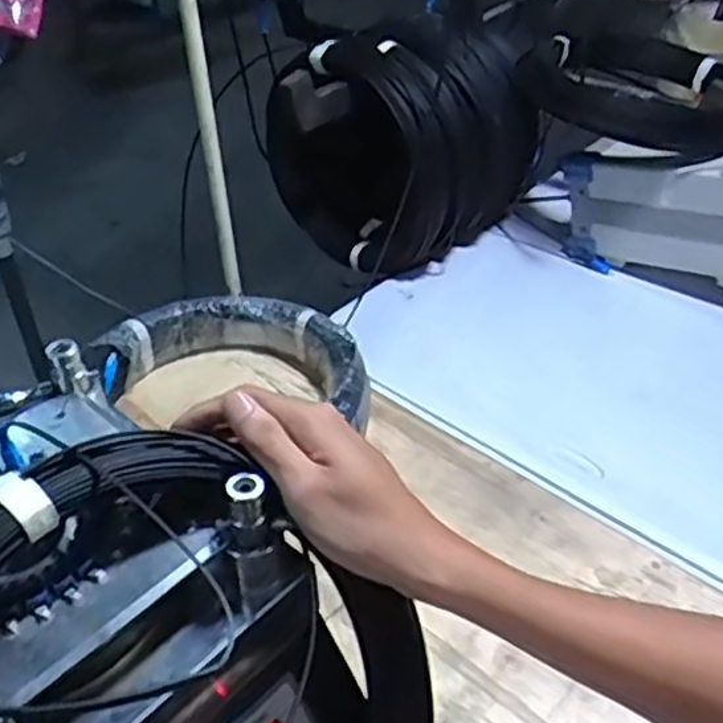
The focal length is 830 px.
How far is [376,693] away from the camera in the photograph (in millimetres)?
496

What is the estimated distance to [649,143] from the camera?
3.312 ft

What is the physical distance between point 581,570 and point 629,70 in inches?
32.04

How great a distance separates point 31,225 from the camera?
2291mm

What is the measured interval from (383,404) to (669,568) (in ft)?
1.065

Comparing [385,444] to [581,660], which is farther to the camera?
[385,444]

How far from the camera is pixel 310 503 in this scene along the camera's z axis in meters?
0.408

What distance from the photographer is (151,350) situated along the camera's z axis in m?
0.940

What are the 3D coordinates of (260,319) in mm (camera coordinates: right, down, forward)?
(-117, -49, 959)

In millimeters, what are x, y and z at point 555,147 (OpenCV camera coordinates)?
(264, -292, 1126)

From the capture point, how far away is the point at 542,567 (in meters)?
0.737

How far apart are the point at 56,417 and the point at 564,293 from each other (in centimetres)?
80.2

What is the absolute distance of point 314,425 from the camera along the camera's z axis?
42.6 cm

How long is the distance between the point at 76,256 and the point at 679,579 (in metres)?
2.063

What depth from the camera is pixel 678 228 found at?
1.051 m

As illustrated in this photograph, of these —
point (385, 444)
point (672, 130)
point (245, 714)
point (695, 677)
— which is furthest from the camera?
point (672, 130)

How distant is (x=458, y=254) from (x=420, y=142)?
8.06 inches

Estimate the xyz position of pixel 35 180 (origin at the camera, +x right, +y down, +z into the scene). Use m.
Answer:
(-0.914, -0.506, 2.280)

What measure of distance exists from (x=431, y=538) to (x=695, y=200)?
76.2 centimetres

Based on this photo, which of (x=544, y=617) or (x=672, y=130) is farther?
(x=672, y=130)

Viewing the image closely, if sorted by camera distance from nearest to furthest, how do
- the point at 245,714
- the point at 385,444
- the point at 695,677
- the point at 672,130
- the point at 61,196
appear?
the point at 695,677 → the point at 245,714 → the point at 385,444 → the point at 672,130 → the point at 61,196

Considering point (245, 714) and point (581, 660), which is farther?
point (245, 714)

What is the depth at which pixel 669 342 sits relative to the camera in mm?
1090
